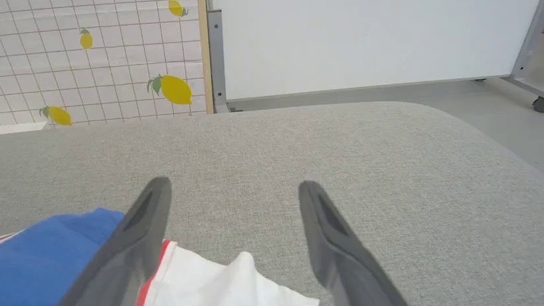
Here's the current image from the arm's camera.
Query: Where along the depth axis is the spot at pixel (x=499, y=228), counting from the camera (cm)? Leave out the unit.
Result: 26.3
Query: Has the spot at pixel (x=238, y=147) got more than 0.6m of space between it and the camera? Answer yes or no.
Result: No.
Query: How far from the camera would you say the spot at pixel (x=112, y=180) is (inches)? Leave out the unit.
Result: 10.8
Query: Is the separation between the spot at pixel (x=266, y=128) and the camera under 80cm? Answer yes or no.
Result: Yes.
